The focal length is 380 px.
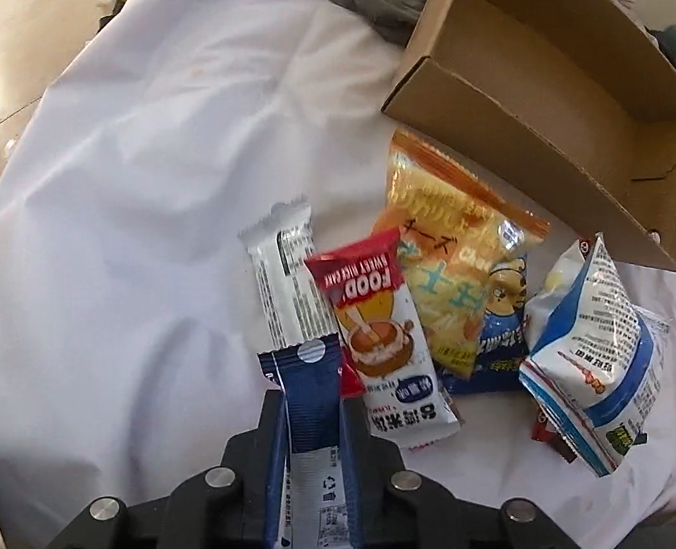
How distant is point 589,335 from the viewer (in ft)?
0.523

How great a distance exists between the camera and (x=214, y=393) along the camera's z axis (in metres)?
0.161

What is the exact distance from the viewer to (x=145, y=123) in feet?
0.651

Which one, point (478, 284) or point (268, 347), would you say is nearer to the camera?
point (478, 284)

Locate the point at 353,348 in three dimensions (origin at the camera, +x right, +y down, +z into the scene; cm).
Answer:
(0.7, 3.2, 16.5)

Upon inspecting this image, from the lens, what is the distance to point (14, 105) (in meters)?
0.645

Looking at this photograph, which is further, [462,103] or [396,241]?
[462,103]

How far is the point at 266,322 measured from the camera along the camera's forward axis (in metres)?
0.190

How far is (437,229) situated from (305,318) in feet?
0.243

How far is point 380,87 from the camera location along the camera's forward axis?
27.5 cm

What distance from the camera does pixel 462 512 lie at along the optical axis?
67 millimetres

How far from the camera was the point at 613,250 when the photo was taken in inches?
11.36

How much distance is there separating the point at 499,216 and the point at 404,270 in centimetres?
5.3

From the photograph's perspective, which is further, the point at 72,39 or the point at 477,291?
the point at 72,39

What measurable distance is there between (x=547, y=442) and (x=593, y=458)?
5.7 cm

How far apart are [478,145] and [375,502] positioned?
246 mm

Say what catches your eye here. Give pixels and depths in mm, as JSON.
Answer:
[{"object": "navy-and-white snack packet", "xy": [311, 409], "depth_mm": 115}]

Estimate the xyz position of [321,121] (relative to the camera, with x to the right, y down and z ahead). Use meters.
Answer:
(-0.010, -0.103, 0.242)
